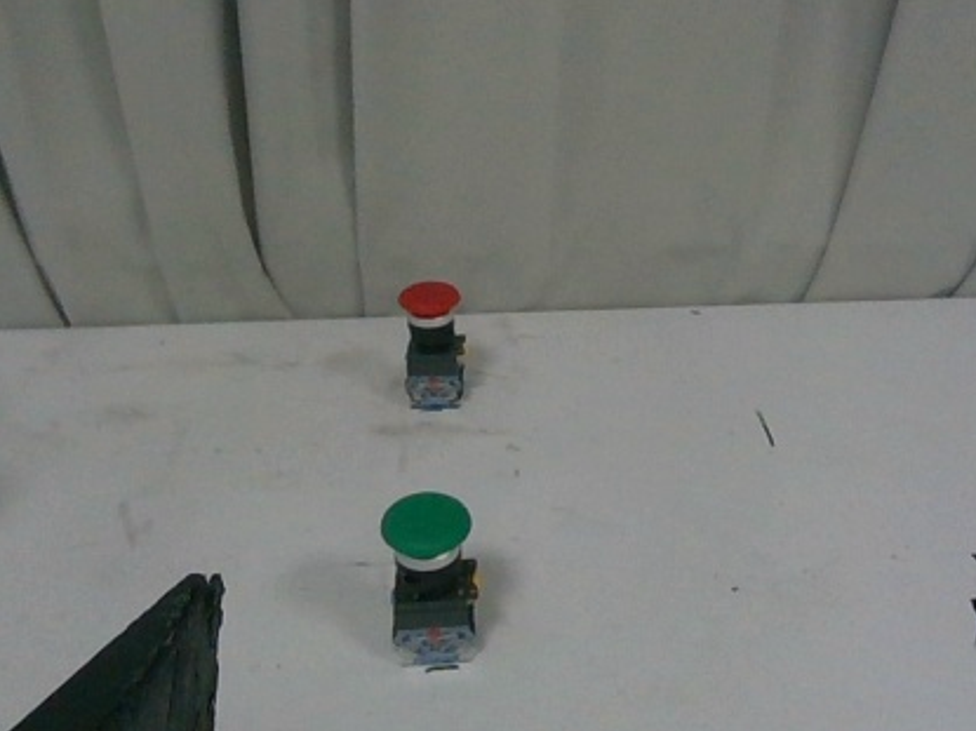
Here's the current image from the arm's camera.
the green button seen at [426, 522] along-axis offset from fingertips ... 23 cm.
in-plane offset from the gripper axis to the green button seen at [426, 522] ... Left 4 cm, then down 18 cm.
